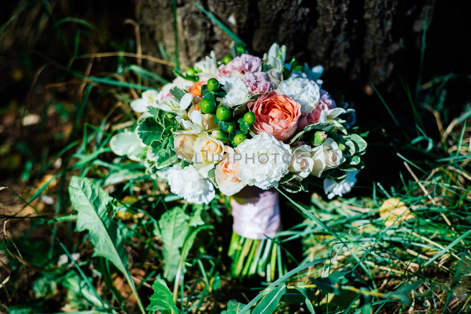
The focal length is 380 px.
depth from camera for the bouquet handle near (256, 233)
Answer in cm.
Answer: 49.9 centimetres.
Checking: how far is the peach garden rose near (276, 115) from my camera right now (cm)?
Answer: 40.2 centimetres.
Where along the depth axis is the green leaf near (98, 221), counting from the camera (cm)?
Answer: 50.4 centimetres.
